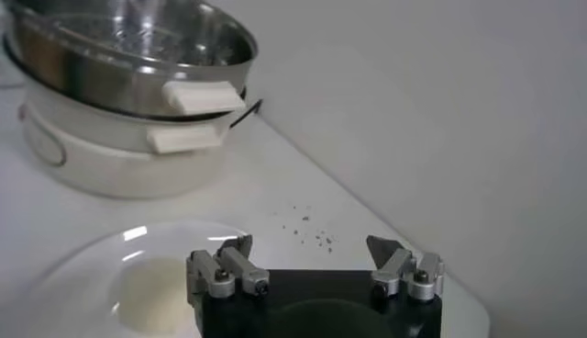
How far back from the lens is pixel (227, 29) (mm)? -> Estimated at 506 millimetres.
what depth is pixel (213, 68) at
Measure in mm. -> The camera is 357 millimetres from pixel (213, 68).
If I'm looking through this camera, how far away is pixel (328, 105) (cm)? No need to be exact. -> Close to 62 centimetres.
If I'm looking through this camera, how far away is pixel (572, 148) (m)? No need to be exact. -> I'd estimate 0.39 metres.
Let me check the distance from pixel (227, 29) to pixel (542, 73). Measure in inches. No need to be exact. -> Approximately 18 inches.
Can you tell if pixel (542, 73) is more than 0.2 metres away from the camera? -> yes
